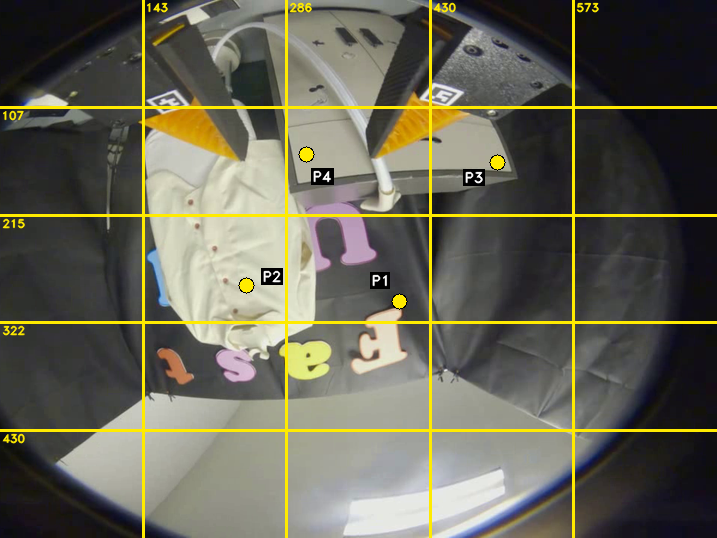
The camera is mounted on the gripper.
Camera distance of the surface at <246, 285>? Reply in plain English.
About 62.2 centimeters.
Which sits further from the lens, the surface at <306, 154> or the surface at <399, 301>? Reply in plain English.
The surface at <399, 301> is farther.
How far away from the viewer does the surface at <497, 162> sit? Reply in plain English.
49.1 centimeters.
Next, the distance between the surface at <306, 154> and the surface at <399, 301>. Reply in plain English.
Around 84.4 centimeters.
